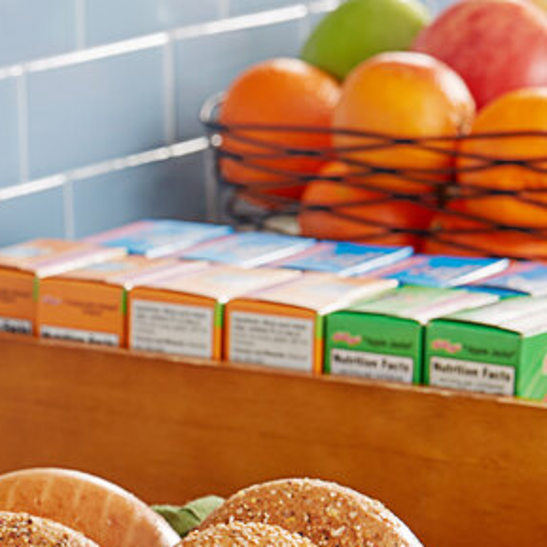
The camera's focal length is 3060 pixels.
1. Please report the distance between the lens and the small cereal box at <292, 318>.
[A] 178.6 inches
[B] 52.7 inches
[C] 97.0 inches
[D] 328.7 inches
[B] 52.7 inches
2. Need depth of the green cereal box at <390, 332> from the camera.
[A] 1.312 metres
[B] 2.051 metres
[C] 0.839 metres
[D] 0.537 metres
[A] 1.312 metres
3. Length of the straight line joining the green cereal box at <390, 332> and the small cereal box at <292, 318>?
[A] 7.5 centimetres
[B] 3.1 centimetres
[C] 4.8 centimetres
[C] 4.8 centimetres
